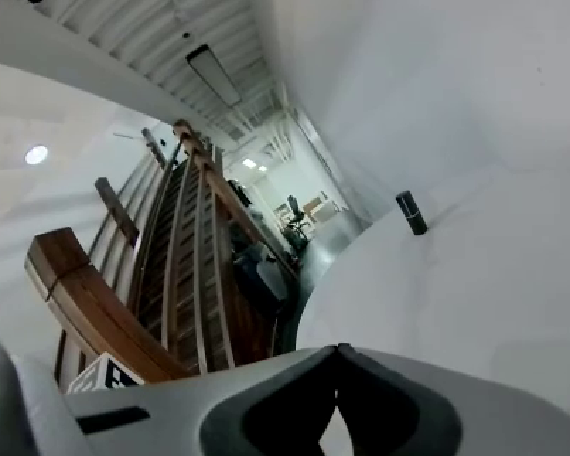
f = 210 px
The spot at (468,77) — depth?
33.7 cm
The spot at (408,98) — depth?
61.8 cm
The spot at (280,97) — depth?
301.8 cm
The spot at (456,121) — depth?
46.3 cm
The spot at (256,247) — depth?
210.1 cm
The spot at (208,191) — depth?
237.6 cm
